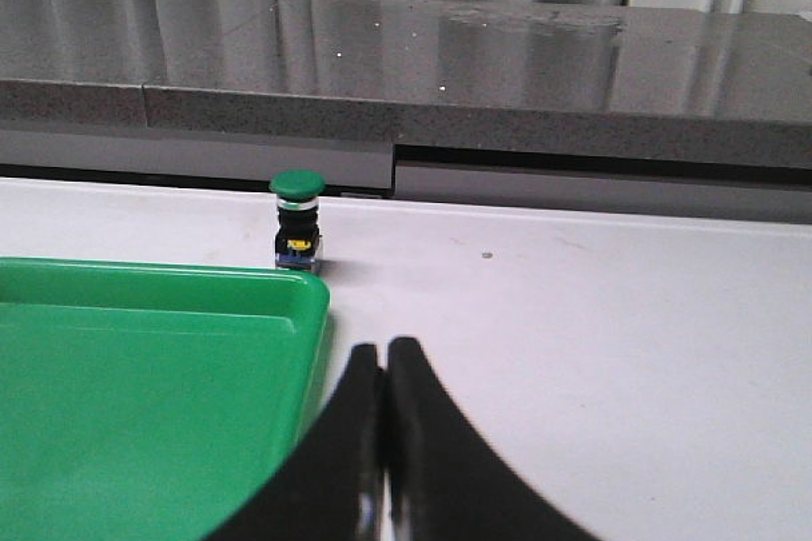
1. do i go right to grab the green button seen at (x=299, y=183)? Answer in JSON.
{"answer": false}
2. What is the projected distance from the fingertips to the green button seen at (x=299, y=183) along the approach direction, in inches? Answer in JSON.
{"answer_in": 13.5}
